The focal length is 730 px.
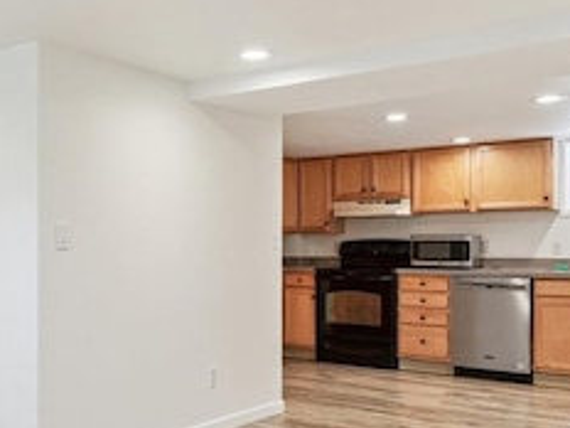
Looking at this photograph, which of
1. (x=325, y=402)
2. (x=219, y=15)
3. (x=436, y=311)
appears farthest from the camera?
(x=436, y=311)

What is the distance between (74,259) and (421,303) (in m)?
4.43

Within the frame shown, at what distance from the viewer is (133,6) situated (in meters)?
2.95

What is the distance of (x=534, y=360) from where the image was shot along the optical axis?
6.81 metres

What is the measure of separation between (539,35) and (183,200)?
6.31ft

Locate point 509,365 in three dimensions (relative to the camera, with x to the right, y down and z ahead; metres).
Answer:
(1.83, 1.32, 6.88)

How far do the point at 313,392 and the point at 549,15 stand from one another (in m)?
3.55

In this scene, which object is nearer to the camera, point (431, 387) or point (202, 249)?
point (202, 249)

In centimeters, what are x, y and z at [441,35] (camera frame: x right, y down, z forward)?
(66, -80, 368)

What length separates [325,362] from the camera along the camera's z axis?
766 cm

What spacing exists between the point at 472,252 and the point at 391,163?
3.70 ft

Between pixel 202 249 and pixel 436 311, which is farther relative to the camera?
pixel 436 311

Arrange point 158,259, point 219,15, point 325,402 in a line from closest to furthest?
point 219,15
point 158,259
point 325,402

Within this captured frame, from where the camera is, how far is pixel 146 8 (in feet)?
9.81

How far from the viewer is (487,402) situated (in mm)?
5980

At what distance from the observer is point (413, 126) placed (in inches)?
252

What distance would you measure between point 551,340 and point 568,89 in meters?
2.46

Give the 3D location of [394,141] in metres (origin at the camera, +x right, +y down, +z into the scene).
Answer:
(0.91, -0.64, 7.17)

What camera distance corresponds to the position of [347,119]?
592 centimetres

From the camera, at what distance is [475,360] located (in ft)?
23.0

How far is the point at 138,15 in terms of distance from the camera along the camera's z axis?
3.08 m

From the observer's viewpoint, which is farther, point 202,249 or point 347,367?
point 347,367

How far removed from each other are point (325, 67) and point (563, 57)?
105cm
